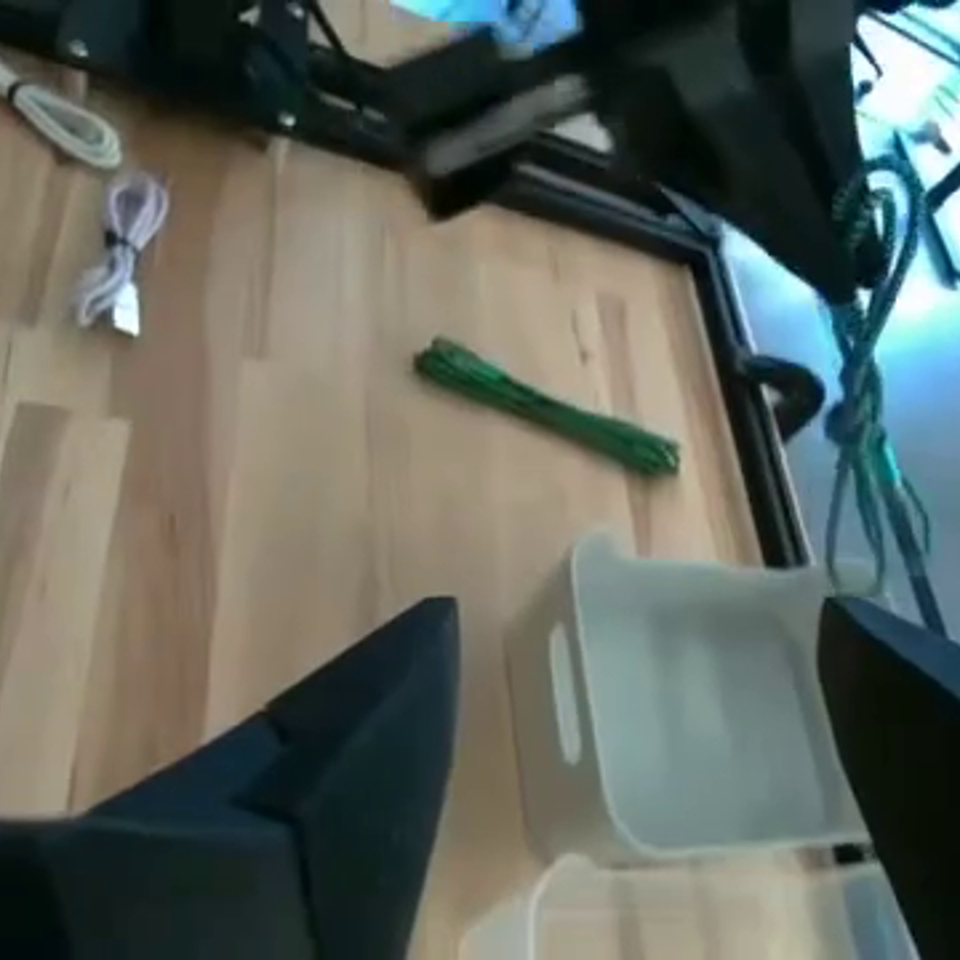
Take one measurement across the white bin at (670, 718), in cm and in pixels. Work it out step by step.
True size ≈ 14.0 cm
Edges: (669, 564), (697, 853)
Apparent size = √((697 - 669)² + (853 - 564)²) = 290 px
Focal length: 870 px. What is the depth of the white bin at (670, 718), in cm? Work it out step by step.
Distance = focal length × true size / apparent size = 870 × 14.0 / 290 = 42.0 cm
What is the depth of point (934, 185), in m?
3.178
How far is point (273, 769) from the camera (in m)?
0.064
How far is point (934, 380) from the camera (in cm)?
253.3
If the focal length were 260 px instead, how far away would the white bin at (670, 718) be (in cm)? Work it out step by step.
Distance = focal length × true size / apparent size = 260 × 14.0 / 290 = 12.6 cm
